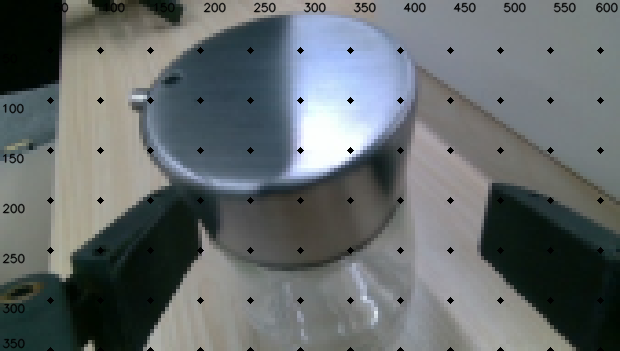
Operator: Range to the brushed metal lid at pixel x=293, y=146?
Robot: I'd estimate 4.9 cm.
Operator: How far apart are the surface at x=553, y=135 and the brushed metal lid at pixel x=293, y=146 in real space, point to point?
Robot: Best guess: 15.9 cm.
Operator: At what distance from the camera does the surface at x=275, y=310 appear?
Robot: About 13.5 cm from the camera.
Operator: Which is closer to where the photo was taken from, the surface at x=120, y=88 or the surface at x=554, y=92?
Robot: It looks like the surface at x=554, y=92 is nearer.
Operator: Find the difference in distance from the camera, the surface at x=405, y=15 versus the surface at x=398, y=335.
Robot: 8.3 cm farther.
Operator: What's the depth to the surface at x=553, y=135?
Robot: Depth: 15.2 cm.
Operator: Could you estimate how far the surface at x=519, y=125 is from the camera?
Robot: It's roughly 16.7 cm from the lens.
